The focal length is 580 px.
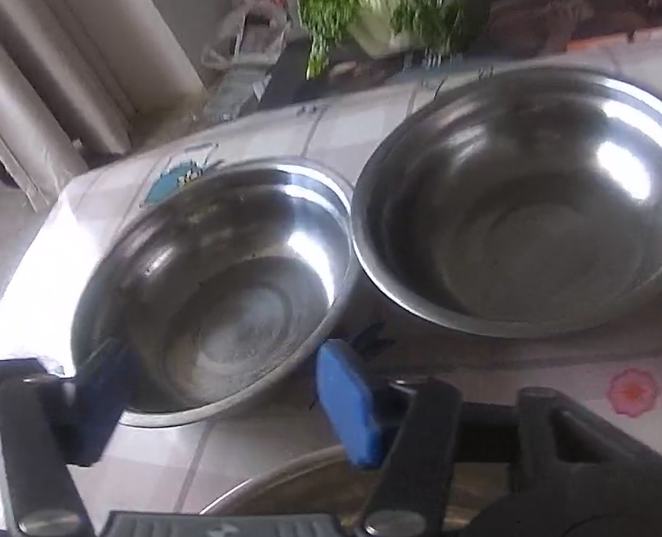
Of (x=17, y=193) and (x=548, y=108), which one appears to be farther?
(x=17, y=193)

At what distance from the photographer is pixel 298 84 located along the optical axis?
566mm

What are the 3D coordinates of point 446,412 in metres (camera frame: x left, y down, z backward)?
(-0.018, 0.022, -0.088)

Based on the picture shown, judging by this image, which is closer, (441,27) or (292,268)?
(292,268)

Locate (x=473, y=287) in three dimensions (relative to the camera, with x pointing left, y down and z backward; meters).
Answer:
(-0.067, 0.010, -0.269)

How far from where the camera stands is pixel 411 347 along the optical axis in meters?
0.264

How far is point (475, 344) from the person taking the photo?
0.824ft

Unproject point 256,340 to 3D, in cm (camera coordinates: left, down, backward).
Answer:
(3.7, 3.7, -29.7)

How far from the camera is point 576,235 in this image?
10.37 inches

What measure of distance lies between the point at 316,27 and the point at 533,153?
0.961 ft

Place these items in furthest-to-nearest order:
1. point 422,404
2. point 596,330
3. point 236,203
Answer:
1. point 236,203
2. point 596,330
3. point 422,404

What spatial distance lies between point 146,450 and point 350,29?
1.311 ft

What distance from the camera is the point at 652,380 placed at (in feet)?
0.685

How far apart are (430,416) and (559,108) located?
0.236m

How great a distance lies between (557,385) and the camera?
22.5cm

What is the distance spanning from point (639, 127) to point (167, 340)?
26.6 centimetres

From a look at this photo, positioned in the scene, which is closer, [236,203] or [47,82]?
[236,203]

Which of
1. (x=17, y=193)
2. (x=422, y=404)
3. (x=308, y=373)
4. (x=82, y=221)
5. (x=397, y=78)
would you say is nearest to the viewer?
(x=422, y=404)

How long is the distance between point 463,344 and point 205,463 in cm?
12.8

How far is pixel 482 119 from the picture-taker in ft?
0.943

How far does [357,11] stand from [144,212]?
300mm

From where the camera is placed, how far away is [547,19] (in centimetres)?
48.7

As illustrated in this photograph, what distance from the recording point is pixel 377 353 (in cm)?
26.9
